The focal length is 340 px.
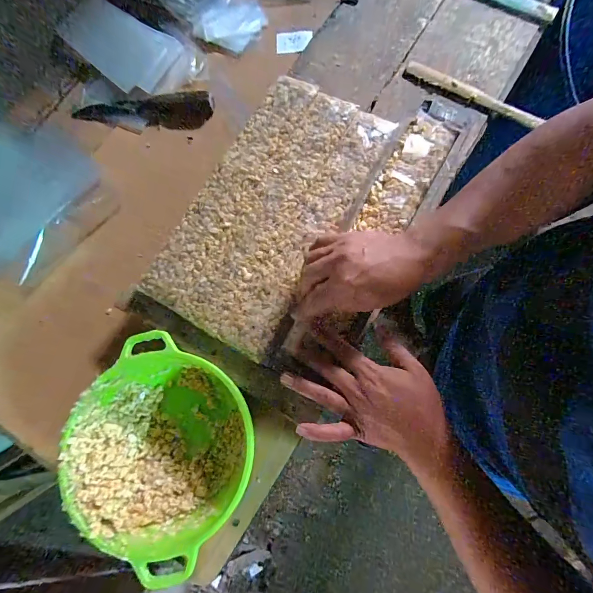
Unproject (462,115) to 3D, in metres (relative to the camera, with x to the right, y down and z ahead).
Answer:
(0.233, -0.253, 0.473)

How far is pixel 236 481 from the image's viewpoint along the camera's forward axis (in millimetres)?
426

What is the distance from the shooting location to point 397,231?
425mm

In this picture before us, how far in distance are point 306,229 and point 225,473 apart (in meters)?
0.329

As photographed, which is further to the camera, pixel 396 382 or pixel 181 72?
pixel 181 72

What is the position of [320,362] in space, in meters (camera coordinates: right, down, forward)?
(0.026, 0.072, 0.370)

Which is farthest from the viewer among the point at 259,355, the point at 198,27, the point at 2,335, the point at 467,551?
the point at 198,27

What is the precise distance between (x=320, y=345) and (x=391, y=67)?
46.2 centimetres

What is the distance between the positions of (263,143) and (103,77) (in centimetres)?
36.1

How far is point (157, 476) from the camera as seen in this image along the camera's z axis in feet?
1.389

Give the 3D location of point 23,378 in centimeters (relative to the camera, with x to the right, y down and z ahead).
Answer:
(-38.7, 11.7, 48.0)

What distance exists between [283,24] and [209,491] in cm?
78.6

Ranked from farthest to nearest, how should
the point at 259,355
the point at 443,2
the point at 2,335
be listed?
the point at 443,2 → the point at 2,335 → the point at 259,355

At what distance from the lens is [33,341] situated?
0.502 metres

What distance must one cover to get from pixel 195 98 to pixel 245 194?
0.804 ft

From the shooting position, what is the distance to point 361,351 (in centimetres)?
37.1

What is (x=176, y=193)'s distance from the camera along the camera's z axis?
0.540 metres

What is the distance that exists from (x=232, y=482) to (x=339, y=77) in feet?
1.982

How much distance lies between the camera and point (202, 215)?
1.464 feet

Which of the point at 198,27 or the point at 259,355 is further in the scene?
the point at 198,27

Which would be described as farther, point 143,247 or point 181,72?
point 181,72

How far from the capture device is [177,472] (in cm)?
43.8

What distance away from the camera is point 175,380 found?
0.468 meters
